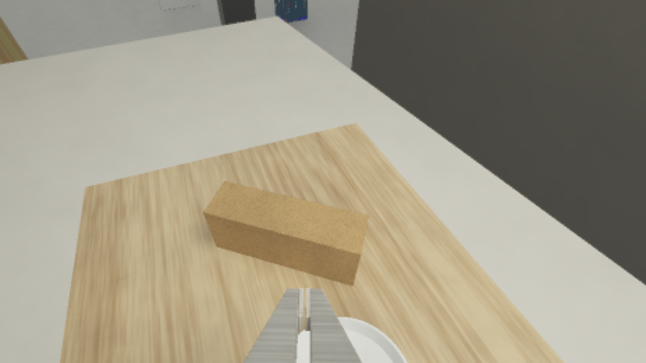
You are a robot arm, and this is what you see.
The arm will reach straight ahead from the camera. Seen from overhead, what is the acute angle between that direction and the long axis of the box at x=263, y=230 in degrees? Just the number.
78
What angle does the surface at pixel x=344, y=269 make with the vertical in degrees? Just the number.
0
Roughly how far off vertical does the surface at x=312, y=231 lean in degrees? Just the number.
89
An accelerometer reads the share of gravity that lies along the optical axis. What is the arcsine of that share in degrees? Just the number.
46
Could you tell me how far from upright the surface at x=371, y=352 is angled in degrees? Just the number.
89
